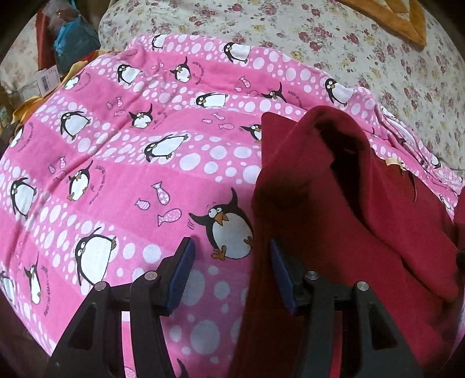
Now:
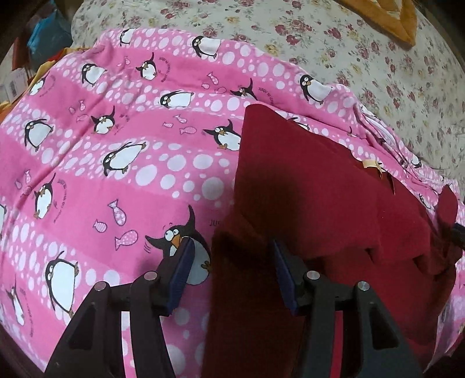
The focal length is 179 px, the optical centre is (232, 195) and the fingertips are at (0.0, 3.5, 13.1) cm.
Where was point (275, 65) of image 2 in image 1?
[302, 70]
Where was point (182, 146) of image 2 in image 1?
[222, 139]
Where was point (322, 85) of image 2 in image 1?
[345, 88]
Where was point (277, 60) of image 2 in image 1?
[304, 65]
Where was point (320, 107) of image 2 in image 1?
[344, 109]
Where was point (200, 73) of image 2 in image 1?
[233, 77]
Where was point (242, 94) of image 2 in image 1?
[272, 97]
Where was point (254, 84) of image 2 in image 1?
[283, 87]
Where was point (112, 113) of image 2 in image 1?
[150, 110]
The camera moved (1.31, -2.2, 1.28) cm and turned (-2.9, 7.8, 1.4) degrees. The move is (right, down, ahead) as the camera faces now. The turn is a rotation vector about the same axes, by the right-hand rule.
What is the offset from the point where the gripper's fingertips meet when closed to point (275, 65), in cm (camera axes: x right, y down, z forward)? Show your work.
In image 1: (302, 70)
Lens distortion: too large to triangulate
Depth ≈ 21.8 cm
Right of the camera ≈ 6.6 cm
Down from the camera ≈ -20.0 cm
From the fingertips = (right, down, depth) − fingertips = (6.6, -20.0, 21.8) − (0.0, 3.5, 13.1) = (6.6, -23.5, 8.7) cm
Would the fingertips close on that exact spot? no
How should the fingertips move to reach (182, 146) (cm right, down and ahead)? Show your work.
In image 1: (222, 139)
Lens distortion: small
Corrected for the turn = (222, 139) rotated by (2.9, -7.8, -1.4) degrees = (195, 128)
Shift in y = 128 − 146 = -18 px
Pixels from centre = 128 − 195 = -67 px
Depth = (focal length × move down − pixels from centre × move ahead) / shift = (179 × (-2.2) − (-67) × 1.28) / (-18) = (-393.8 − (-85.76)) / (-18) = -308.04 / (-18) = 17.1 cm
Right of the camera ≈ -5.0 cm
Down from the camera ≈ -4.9 cm
From the fingertips = (right, down, depth) − fingertips = (-5.0, -4.9, 17.1) − (0.0, 3.5, 13.1) = (-5.0, -8.4, 4.0) cm
Would the fingertips close on that exact spot? no
